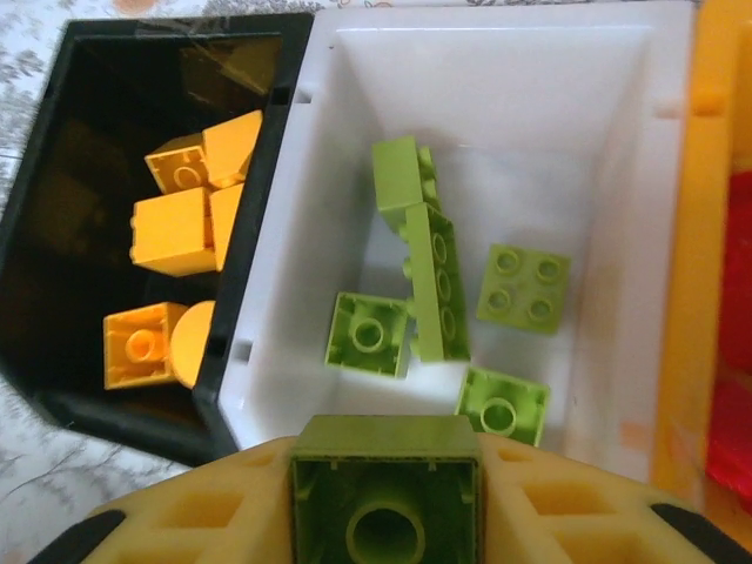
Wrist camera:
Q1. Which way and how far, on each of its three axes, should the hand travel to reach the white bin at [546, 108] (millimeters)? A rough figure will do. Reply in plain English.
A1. 65 millimetres to the right, 58 millimetres up and 118 millimetres forward, gripper frame.

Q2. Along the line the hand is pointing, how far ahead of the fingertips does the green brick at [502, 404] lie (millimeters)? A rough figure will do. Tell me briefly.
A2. 67 millimetres more.

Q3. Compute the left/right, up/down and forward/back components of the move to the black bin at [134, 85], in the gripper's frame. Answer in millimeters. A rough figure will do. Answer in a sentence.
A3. Using the gripper's own axes, the move from the fingertips to the black bin at [134, 85] is 117 millimetres to the left, 65 millimetres up and 167 millimetres forward.

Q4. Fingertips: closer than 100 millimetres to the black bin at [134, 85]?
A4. No.

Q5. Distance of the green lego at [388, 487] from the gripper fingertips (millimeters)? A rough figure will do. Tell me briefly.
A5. 16 millimetres from the fingertips.

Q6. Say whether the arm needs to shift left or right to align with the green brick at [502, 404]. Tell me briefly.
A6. Right for the green brick at [502, 404].

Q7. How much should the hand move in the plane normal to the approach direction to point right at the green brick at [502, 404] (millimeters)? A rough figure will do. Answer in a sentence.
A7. To line the gripper up with the green brick at [502, 404] in its own frame, it should move 46 millimetres to the right and 43 millimetres down.

